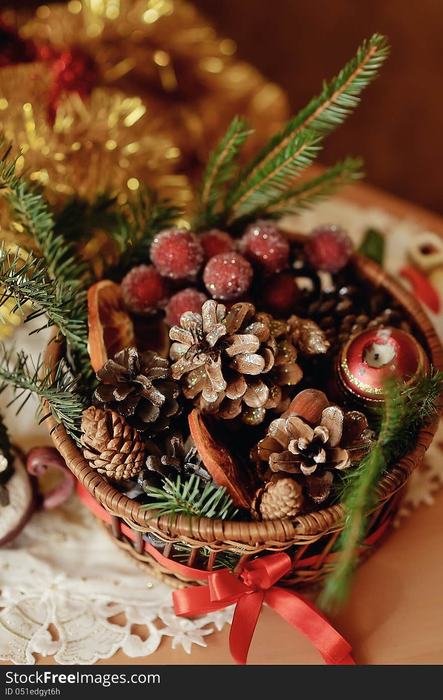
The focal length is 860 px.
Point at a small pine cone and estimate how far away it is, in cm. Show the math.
Position in the image: (112, 444)
Opposite edges: (86, 409), (135, 475)
Size in pixels = √((135 − 86)² + (475 − 409)²) = 82 px
Real size ≈ 4.2 cm
Distance from the camera = focal length × real size / size in pixels = 860 × 4.2 / 82 = 44.0 cm
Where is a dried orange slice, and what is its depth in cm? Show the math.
Position in the image: (107, 323)
Opposite edges: (102, 366), (106, 279)
Size in pixels = √((106 − 102)² + (366 − 279)²) = 87 px
Real size ≈ 4.9 cm
Distance from the camera = focal length × real size / size in pixels = 860 × 4.9 / 87 = 48.4 cm
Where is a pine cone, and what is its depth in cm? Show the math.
Position in the image: (231, 361)
Opposite edges: (174, 326), (285, 403)
Size in pixels = √((285 − 174)² + (403 − 326)²) = 135 px
Real size ≈ 7.1 cm
Distance from the camera = focal length × real size / size in pixels = 860 × 7.1 / 135 = 45.2 cm
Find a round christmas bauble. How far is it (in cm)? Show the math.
Position in the image: (378, 362)
Opposite edges: (339, 383), (418, 342)
Size in pixels = √((418 − 339)² + (383 − 342)²) = 89 px
Real size ≈ 5.1 cm
Distance from the camera = focal length × real size / size in pixels = 860 × 5.1 / 89 = 49.3 cm
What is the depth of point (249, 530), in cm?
42.1
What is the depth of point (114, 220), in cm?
56.0
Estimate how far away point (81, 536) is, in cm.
53.2
